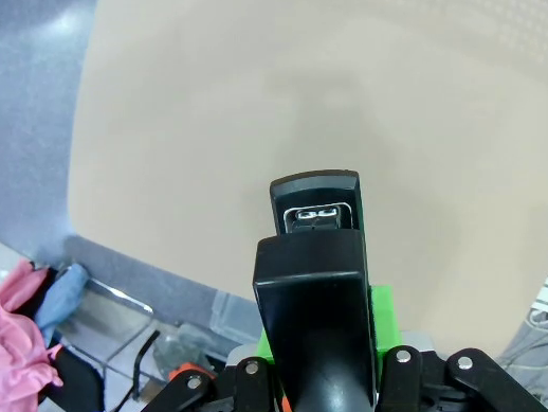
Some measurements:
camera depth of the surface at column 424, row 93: 34.3 centimetres
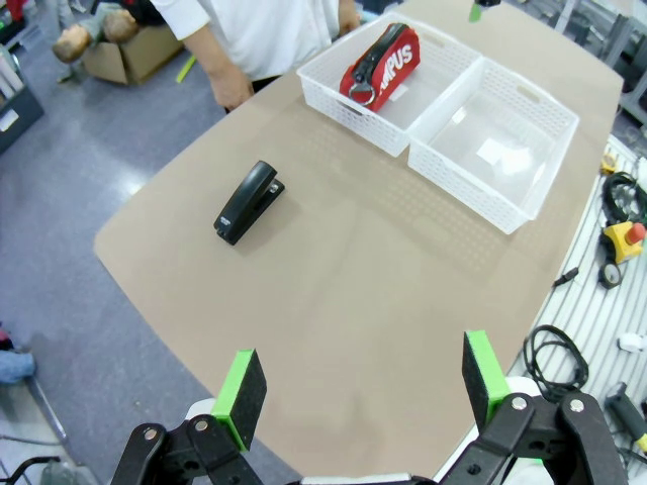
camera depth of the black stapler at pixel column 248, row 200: 48.2 centimetres
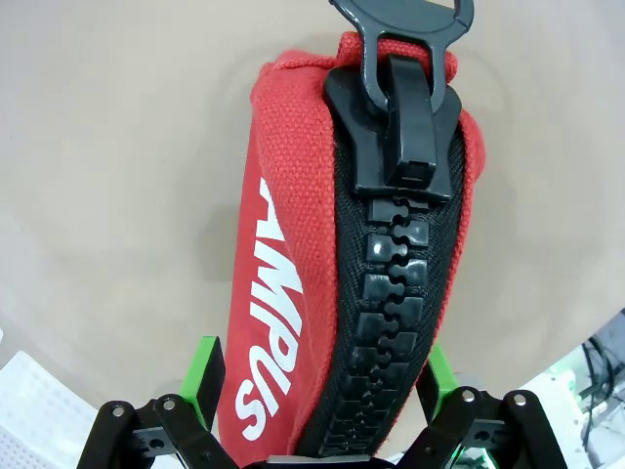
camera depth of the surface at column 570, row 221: 17.0 centimetres
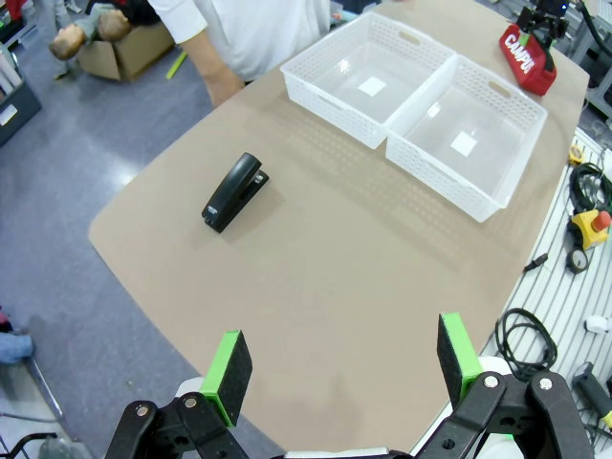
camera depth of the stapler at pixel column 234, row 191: 48.3 centimetres
